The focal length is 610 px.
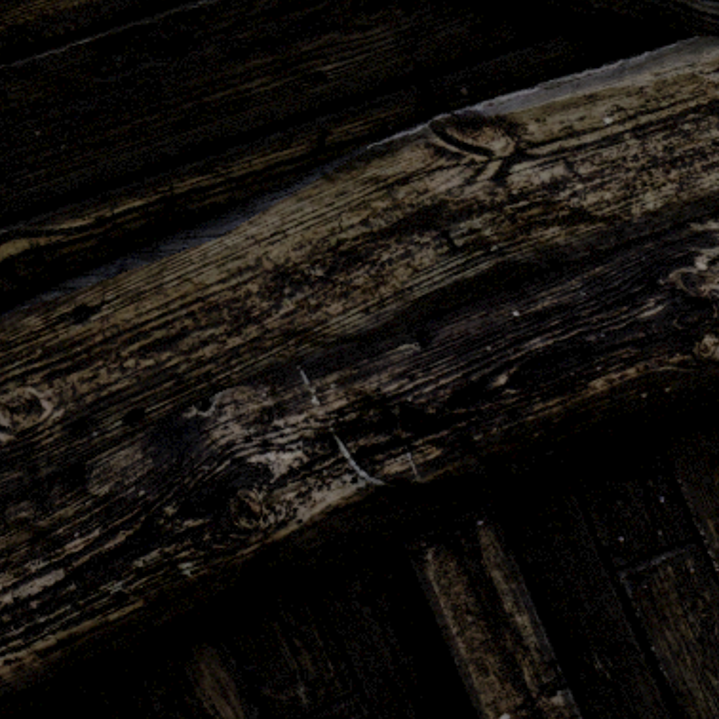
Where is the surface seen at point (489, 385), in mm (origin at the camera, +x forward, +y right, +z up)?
(1349, 285, -65)

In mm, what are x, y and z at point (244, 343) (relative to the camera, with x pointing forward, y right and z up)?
(1392, -260, 28)

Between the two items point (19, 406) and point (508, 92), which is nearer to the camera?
point (19, 406)

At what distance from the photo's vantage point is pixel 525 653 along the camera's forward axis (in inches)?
53.8

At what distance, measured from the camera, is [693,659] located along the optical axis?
1.49 m

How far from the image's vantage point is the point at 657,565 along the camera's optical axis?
59.8 inches

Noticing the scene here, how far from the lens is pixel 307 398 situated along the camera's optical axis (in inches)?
52.8

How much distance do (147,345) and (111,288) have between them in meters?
0.15

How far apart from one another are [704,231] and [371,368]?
2.85 feet

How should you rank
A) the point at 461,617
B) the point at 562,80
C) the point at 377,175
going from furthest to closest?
1. the point at 562,80
2. the point at 377,175
3. the point at 461,617

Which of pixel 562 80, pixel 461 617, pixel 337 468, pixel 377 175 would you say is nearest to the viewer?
pixel 337 468

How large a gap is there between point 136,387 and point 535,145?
3.56ft

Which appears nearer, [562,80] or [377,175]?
[377,175]

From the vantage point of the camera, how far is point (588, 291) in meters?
1.45

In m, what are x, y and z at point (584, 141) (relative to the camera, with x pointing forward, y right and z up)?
(1.55, 0.53, 0.50)

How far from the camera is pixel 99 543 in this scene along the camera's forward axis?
1.23m

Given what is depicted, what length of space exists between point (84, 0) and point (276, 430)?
3.29 ft

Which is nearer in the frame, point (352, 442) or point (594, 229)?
point (352, 442)

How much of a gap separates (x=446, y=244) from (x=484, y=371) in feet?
1.05

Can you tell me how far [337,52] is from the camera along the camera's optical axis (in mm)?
1531

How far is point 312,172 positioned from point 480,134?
401 millimetres

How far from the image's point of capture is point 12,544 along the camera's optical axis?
1260 mm

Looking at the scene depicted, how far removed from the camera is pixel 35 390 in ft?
4.46
